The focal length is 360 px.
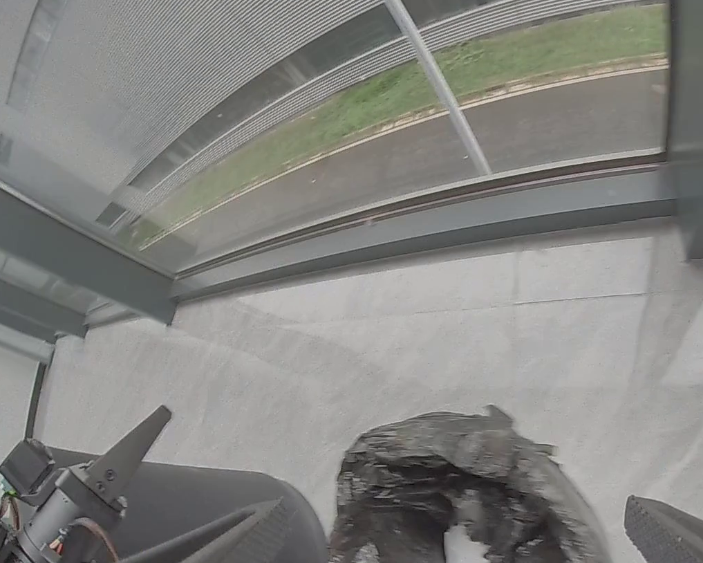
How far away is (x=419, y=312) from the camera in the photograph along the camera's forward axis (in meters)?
0.615

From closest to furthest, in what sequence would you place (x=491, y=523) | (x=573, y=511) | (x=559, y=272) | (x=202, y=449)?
(x=573, y=511) → (x=491, y=523) → (x=559, y=272) → (x=202, y=449)

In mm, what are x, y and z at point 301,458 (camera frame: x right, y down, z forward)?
(-109, 332, 650)

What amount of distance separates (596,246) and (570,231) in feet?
0.166

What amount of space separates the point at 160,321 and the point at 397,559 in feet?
3.945

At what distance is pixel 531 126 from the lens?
45.3cm

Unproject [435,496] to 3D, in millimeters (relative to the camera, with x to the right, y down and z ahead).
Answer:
(74, 210, 306)

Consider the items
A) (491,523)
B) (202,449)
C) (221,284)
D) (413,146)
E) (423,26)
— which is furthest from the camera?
(221,284)

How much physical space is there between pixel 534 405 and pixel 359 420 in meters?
0.306

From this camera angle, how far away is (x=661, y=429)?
305 millimetres

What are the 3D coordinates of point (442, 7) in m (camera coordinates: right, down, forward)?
(0.084, -0.316, 0.352)

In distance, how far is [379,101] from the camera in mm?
499

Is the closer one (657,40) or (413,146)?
(657,40)

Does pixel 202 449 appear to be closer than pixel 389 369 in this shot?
No

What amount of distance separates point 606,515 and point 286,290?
78.7 cm

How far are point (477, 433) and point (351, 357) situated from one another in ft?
1.476

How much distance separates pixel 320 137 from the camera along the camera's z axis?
0.593 m

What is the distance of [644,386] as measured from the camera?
34.1cm

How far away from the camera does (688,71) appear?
0.241 meters

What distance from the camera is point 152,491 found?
0.410m

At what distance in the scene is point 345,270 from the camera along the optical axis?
0.782 metres

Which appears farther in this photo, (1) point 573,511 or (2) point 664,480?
(2) point 664,480

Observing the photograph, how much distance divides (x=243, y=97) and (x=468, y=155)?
0.366 meters
